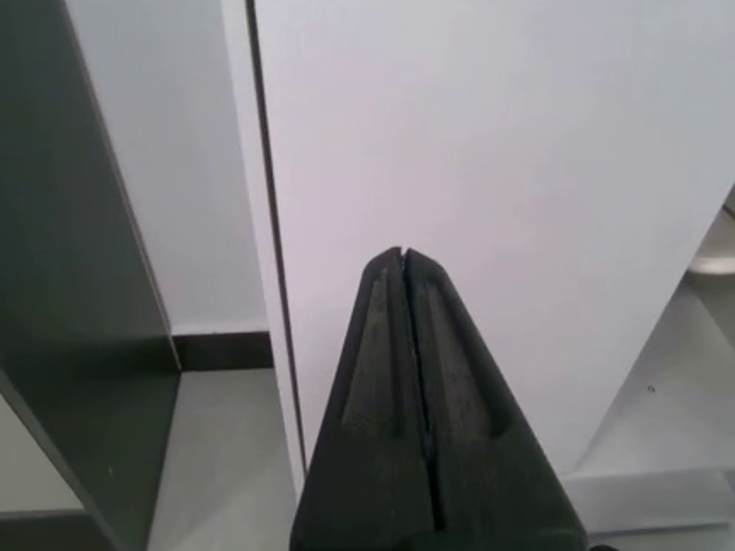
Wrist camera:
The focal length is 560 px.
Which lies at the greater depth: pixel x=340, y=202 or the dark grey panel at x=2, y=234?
dark grey panel at x=2, y=234
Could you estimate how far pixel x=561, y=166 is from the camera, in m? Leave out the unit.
0.277
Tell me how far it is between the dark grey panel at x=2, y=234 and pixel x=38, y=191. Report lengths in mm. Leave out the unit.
59
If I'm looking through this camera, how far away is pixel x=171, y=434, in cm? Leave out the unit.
71.2
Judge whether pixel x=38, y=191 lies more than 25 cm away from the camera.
yes
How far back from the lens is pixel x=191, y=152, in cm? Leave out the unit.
56.9
